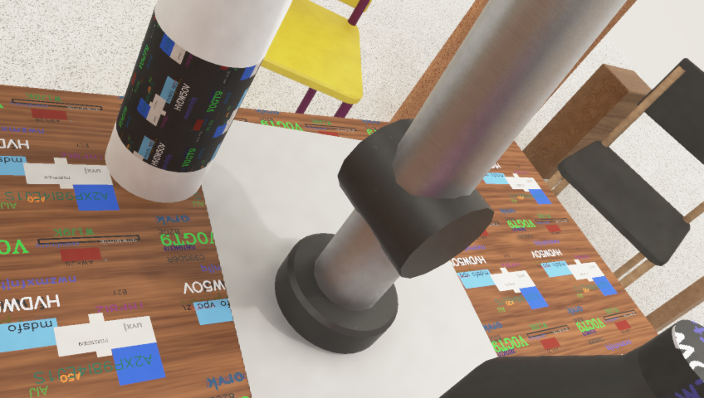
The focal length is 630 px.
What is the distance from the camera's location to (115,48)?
2033 mm

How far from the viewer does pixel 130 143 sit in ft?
1.673

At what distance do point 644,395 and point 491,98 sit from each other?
209mm

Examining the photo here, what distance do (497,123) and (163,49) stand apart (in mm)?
244

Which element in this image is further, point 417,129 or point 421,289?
point 421,289

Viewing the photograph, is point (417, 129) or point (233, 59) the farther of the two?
point (233, 59)

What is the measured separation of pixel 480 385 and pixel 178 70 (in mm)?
321

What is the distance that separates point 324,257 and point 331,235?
5.4 cm

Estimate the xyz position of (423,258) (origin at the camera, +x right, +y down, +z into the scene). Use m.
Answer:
(0.052, 0.043, 0.455)

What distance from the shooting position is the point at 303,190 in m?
0.652

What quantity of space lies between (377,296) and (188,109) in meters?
0.213

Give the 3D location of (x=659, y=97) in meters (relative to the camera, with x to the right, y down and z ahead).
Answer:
(1.046, -0.346, 2.127)

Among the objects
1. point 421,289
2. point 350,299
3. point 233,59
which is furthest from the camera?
point 421,289

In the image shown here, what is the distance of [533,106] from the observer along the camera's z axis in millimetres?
378

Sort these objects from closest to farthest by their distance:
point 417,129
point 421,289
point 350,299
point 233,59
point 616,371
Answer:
point 616,371 < point 417,129 < point 233,59 < point 350,299 < point 421,289

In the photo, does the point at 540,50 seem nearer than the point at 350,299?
Yes

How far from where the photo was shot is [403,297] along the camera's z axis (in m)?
0.618

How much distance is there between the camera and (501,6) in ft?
1.149

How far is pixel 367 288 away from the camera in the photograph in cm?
50.3

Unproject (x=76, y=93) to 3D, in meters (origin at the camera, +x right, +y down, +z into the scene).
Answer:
(-0.258, -0.099, 0.587)

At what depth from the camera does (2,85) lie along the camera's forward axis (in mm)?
550

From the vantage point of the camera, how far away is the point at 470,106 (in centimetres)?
38.0

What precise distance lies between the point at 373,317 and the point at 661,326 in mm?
1817
